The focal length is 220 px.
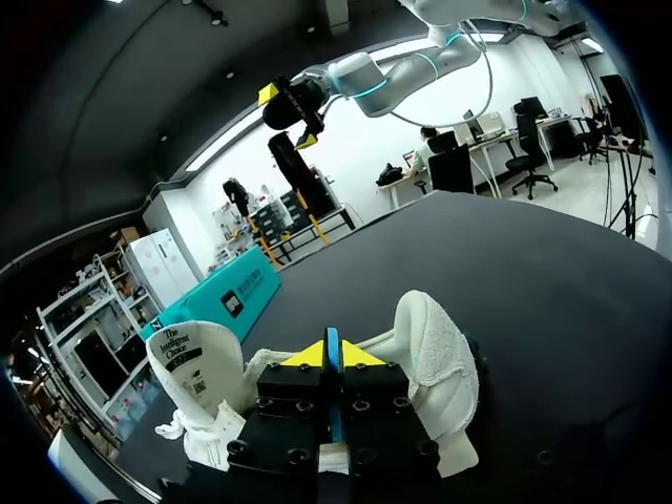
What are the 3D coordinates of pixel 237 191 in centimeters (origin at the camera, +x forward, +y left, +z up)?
(248.1, 119.0, 81.5)

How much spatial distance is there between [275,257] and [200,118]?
255.3cm

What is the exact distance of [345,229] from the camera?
3207 millimetres

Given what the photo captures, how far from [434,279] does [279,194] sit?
10.124 ft

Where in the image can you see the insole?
(333,351)

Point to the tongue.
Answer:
[187,360]

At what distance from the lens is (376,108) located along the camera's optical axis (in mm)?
437

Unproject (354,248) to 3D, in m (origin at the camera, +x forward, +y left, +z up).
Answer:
(0.684, -0.063, 0.028)

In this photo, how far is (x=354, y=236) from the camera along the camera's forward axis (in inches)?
32.81

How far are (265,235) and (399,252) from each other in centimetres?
262.7

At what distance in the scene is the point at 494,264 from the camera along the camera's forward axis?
0.828 ft

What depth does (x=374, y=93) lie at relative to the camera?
1.319ft

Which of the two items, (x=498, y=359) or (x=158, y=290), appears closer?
(x=498, y=359)

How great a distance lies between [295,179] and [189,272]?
2.156m

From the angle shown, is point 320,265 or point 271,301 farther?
point 320,265

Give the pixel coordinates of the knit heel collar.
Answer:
(436, 358)

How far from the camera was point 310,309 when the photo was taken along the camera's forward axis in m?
0.442

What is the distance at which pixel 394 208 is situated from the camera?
9.249ft

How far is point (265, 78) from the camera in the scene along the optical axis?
2240 millimetres

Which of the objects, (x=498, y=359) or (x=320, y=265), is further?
(x=320, y=265)
